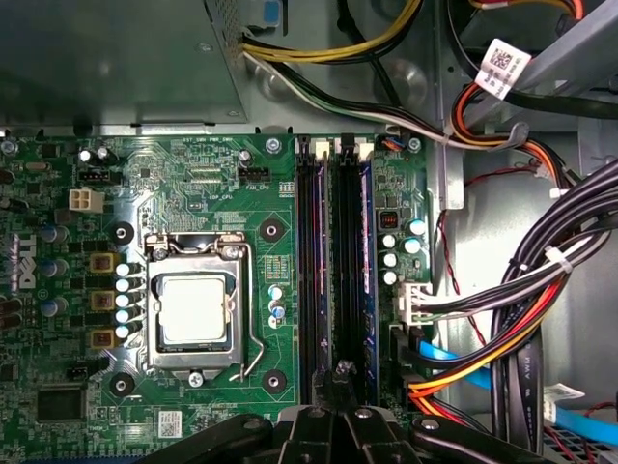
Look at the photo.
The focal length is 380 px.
The distance between the lens and the spot at pixel (218, 66) is 143 mm.
The distance between the lens and the spot at pixel (441, 316) is 165 mm.
Measured from the camera, the farther of the spot at pixel (139, 158) and the spot at pixel (495, 336) is the spot at pixel (139, 158).
The estimated depth of the spot at pixel (18, 22) from the camera is 114 mm.
